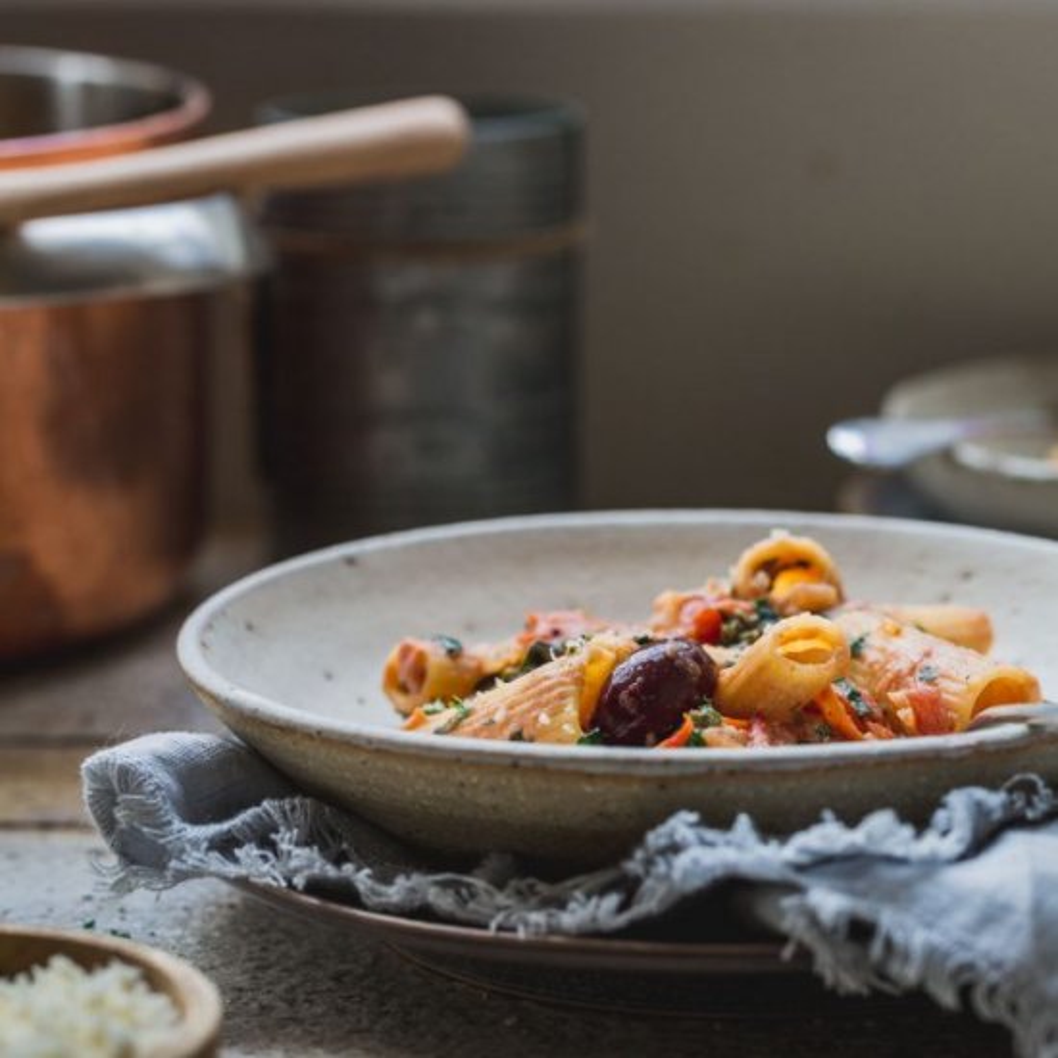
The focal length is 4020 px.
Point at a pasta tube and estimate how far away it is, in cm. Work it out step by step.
Location: (533, 699)
Opposite edges: (410, 730), (635, 647)
Apparent size = sqrt((635 - 410)^2 + (730 - 647)^2) = 240 px
Actual size ≈ 5.0 cm
Depth = focal length * actual size / apparent size = 4020 * 5.0 / 240 = 83.8 cm
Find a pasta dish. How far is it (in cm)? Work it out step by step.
Location: (718, 666)
Opposite edges: (383, 683), (1024, 672)
Apparent size = sqrt((1024 - 383)^2 + (683 - 672)^2) = 641 px
Actual size ≈ 13.7 cm
Depth = focal length * actual size / apparent size = 4020 * 13.7 / 641 = 85.9 cm
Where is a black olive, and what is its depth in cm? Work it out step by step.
Location: (653, 693)
Opposite edges: (601, 733), (705, 653)
Apparent size = sqrt((705 - 601)^2 + (733 - 653)^2) = 131 px
Actual size ≈ 2.7 cm
Depth = focal length * actual size / apparent size = 4020 * 2.7 / 131 = 82.9 cm
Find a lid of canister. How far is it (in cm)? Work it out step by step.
Location: (460, 199)
Opposite edges: (264, 206), (579, 160)
Apparent size = sqrt((579 - 264)^2 + (206 - 160)^2) = 318 px
Actual size ≈ 10.0 cm
Depth = focal length * actual size / apparent size = 4020 * 10.0 / 318 = 126.4 cm
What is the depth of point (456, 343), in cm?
126.7
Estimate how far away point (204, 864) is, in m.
0.84
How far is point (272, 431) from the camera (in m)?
1.30
